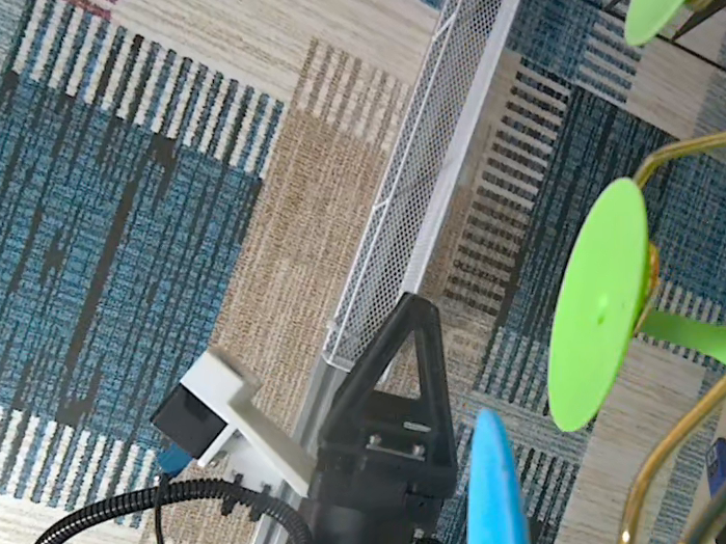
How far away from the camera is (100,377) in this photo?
27.69 inches

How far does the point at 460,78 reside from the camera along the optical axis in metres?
0.693

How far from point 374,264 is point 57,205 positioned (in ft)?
0.895

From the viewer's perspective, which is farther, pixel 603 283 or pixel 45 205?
pixel 45 205

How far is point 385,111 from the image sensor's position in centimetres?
72.6

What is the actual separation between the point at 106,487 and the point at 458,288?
1.211 feet

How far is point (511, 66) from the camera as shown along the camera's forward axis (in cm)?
73.3

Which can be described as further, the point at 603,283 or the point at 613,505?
the point at 613,505

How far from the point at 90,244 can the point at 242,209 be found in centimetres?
13.0

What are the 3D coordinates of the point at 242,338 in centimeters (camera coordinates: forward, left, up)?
(71.1, 10.5, -6.3)

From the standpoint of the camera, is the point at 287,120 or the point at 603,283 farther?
the point at 287,120

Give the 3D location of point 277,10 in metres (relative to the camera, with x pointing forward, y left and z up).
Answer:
(0.724, 0.067, 0.221)

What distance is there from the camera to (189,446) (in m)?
0.381

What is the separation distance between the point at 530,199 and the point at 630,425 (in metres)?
0.258

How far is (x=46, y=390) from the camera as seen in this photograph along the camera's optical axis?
2.298ft

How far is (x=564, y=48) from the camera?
29.02 inches

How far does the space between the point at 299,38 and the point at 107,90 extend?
171 mm

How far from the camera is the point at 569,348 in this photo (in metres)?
0.227

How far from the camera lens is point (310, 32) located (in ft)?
2.378

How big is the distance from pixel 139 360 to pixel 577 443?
17.27 inches

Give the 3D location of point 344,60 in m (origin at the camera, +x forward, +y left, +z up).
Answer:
(0.725, 0.008, 0.185)
